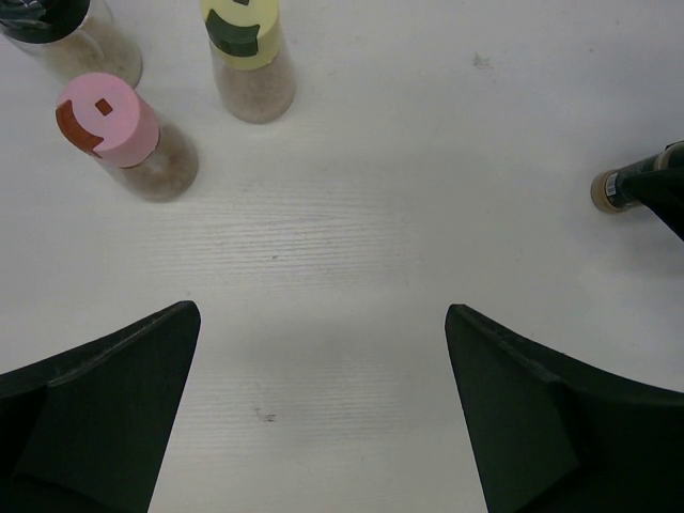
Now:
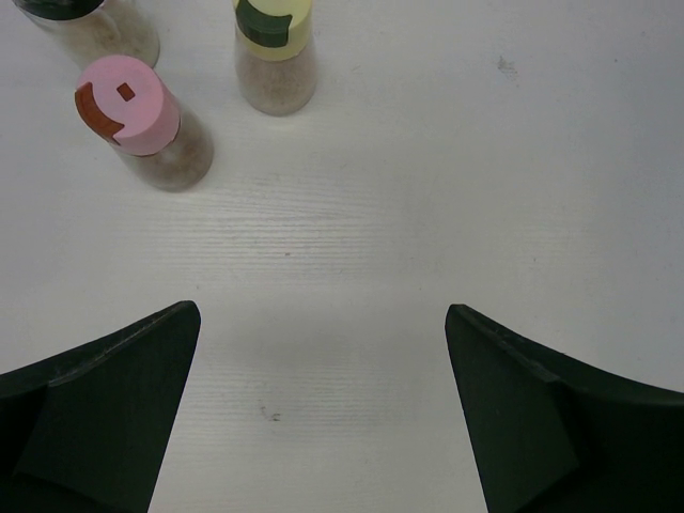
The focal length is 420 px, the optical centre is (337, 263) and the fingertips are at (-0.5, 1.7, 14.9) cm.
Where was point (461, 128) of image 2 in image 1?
[440, 126]
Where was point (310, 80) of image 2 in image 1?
[287, 87]
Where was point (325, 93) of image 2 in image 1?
[304, 99]
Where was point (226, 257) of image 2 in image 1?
[214, 262]
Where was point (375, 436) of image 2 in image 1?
[371, 433]
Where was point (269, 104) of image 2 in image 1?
[249, 112]
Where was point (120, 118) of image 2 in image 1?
[99, 132]
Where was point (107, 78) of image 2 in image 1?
[85, 95]
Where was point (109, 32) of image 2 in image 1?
[92, 52]
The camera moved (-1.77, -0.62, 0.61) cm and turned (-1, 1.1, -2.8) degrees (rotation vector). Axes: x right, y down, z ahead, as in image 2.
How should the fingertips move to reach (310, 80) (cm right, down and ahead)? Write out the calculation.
Same point in image 1: (287, 87)
Lens distortion: small
Corrected for the turn = (287, 87) rotated by (1, -1.1, 2.8) degrees = (287, 75)
Parallax in x = 287 - 310 = -23 px
Pixels from centre = 287 - 337 = -50 px
Depth = (focal length * move right - pixels from centre * move ahead) / parallax = (420 * (-1.77) - (-50) * 0.61) / (-23) = (-743.4 - (-30.5)) / (-23) = -712.9 / (-23) = 31.0 cm
Right of the camera = (x - centre x) * depth / focal length = (310 - 337) * 31.0 / 420 = -2.0 cm
Down from the camera = (y - centre y) * depth / focal length = (80 - 263) * 31.0 / 420 = -13.5 cm
Offset = (right, down, depth) - fingertips = (-2.0, -13.5, 31.0) - (-0.5, 1.7, 14.9) = (-1.5, -15.2, 16.1) cm
Between the fingers? no
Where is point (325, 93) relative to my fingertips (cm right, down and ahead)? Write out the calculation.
Same point in image 1: (304, 99)
Lens distortion: small
Corrected for the turn = (304, 99) rotated by (1, -1.1, 2.8) degrees = (304, 89)
Parallax in x = 304 - 325 = -21 px
Pixels from centre = 304 - 337 = -33 px
Depth = (focal length * move right - pixels from centre * move ahead) / parallax = (420 * (-1.77) - (-33) * 0.61) / (-21) = (-743.4 - (-20.13)) / (-21) = -723.27 / (-21) = 34.4 cm
Right of the camera = (x - centre x) * depth / focal length = (325 - 337) * 34.4 / 420 = -1.0 cm
Down from the camera = (y - centre y) * depth / focal length = (93 - 263) * 34.4 / 420 = -13.9 cm
Offset = (right, down, depth) - fingertips = (-1.0, -13.9, 34.4) - (-0.5, 1.7, 14.9) = (-0.5, -15.6, 19.5) cm
Between the fingers? no
